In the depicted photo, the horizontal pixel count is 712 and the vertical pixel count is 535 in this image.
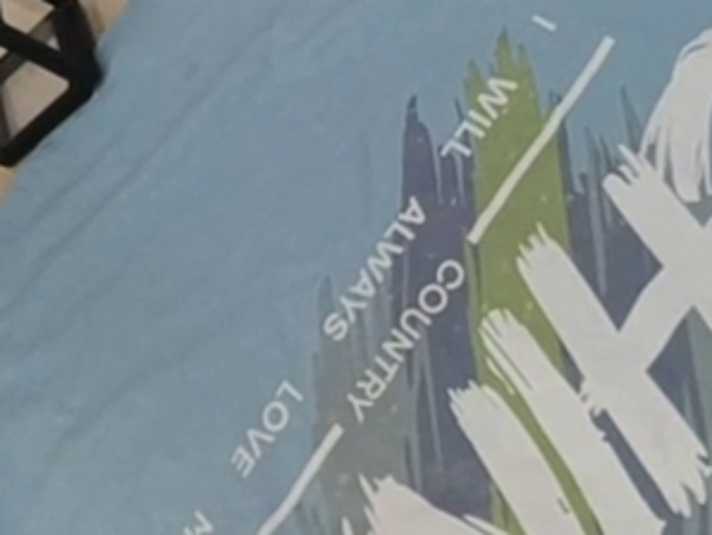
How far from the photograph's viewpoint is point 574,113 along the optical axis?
47.3cm

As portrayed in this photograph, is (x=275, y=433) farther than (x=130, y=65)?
No

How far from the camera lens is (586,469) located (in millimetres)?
428

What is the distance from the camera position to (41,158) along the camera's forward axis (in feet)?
2.11

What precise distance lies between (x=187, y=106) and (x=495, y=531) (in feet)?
0.88

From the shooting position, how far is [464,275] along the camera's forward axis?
1.570ft

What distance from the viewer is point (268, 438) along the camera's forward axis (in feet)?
1.67

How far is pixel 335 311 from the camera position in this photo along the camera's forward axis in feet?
1.67

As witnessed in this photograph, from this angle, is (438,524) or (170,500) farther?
(170,500)

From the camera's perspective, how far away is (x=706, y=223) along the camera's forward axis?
0.43m

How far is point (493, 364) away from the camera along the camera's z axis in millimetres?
461

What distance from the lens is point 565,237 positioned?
0.46m

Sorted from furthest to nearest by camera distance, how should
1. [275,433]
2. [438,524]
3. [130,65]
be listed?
[130,65], [275,433], [438,524]

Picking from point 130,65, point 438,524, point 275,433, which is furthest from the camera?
point 130,65

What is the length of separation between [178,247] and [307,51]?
0.360 feet

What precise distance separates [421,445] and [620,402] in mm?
81

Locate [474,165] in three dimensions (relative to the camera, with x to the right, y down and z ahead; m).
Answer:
(0.048, -0.041, 0.491)

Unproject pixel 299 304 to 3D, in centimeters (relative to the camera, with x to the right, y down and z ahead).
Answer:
(-2.4, 1.6, 51.9)

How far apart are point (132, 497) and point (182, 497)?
0.098 feet

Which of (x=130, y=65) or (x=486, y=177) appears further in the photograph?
(x=130, y=65)

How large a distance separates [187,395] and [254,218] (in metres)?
0.09

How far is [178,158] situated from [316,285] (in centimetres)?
11.4

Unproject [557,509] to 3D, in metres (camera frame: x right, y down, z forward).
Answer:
(0.072, 0.086, 0.429)
